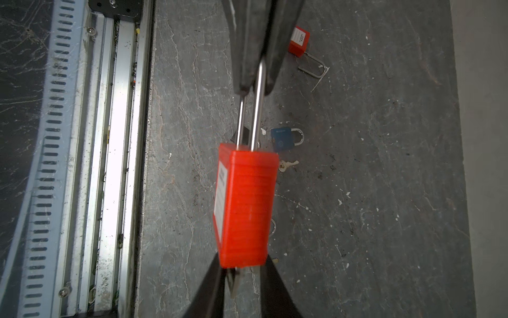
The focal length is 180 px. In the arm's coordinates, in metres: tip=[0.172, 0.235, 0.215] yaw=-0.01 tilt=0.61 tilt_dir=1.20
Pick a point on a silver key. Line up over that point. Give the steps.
Silver key: at (233, 283)
Going straight down, the gripper lands at: (210, 204)
Offset right in the image ≈ -0.009 m (as if seen from straight overhead; perspective puts the point's pixel right of the landing spot)
Offset up in the image ≈ 0.003 m
Image right, in the arm's axes = (cos(yaw), sin(yaw)) = (cos(-0.01), sin(-0.01)) = (1.000, -0.010)
Image up, in the arm's axes = (-sin(yaw), cos(yaw)) = (0.010, 1.000)
Move = offset right × image right + offset up × image up = -0.009 × (1.000, -0.010) + 0.003 × (0.010, 1.000) = (-0.009, 0.003) m
Target = tip + move = (0.172, 0.235) + (-0.009, 0.003) = (0.163, 0.238) m
Distance to move = √((-0.009)² + 0.003²) = 0.009 m
Lined up before the move (within 0.02 m)? 0.009 < 0.02, so yes
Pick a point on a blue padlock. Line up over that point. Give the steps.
Blue padlock: at (283, 138)
Going straight down, the gripper lands at: (210, 204)
Offset right in the image ≈ 0.124 m
Offset up in the image ≈ 0.106 m
Image right, in the arm's axes = (cos(yaw), sin(yaw)) = (cos(-0.01), sin(-0.01)) = (1.000, -0.010)
Image up, in the arm's axes = (-sin(yaw), cos(yaw)) = (0.010, 1.000)
Move = offset right × image right + offset up × image up = 0.124 × (1.000, -0.010) + 0.106 × (0.010, 1.000) = (0.125, 0.105) m
Target = tip + move = (0.172, 0.235) + (0.125, 0.105) = (0.297, 0.340) m
Distance to move = √(0.125² + 0.105²) = 0.163 m
Lined up before the move (within 0.02 m)? 0.163 ≥ 0.02, so no
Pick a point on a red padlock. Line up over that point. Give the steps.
Red padlock: at (245, 209)
Going straight down, the gripper lands at: (210, 204)
Offset right in the image ≈ -0.005 m (as if seen from straight overhead; perspective puts the point's pixel right of the landing spot)
Offset up in the image ≈ 0.030 m (as if seen from straight overhead; perspective puts the point's pixel below the landing spot)
Image right, in the arm's axes = (cos(yaw), sin(yaw)) = (cos(-0.01), sin(-0.01)) = (1.000, -0.010)
Image up, in the arm's axes = (-sin(yaw), cos(yaw)) = (0.010, 1.000)
Move = offset right × image right + offset up × image up = -0.005 × (1.000, -0.010) + 0.030 × (0.010, 1.000) = (-0.005, 0.030) m
Target = tip + move = (0.172, 0.235) + (-0.005, 0.030) = (0.167, 0.265) m
Distance to move = √((-0.005)² + 0.030²) = 0.030 m
Lined up before the move (within 0.02 m)? 0.030 ≥ 0.02, so no
